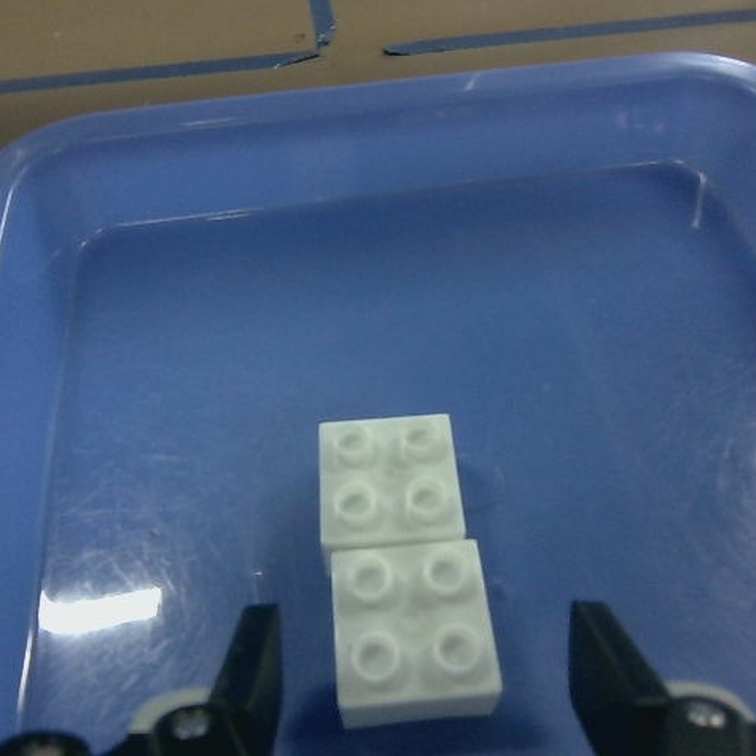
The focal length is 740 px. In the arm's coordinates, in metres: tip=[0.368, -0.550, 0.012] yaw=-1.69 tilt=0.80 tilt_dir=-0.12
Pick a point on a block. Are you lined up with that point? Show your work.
Block: pixel (414, 632)
Spot straight below the gripper: (423, 640)
Offset right in the picture: about -0.003 m
Offset up in the picture: about -0.003 m
Picture right, in the arm's axes = (cos(yaw), sin(yaw)) = (cos(-1.69), sin(-1.69)) = (-0.119, -0.993)
Picture up, in the arm's axes = (-sin(yaw), cos(yaw)) = (0.993, -0.119)
Move = offset right * picture right + offset up * picture up = -0.003 * (-0.119, -0.993) + (-0.003) * (0.993, -0.119) = (-0.003, 0.003) m
New position = tip + move = (0.368, -0.550) + (-0.003, 0.003) = (0.365, -0.547) m
Distance to move = sqrt((-0.003)^2 + 0.003^2) = 0.004 m
Lined up (within 0.02 m)? 0.004 < 0.02, so yes
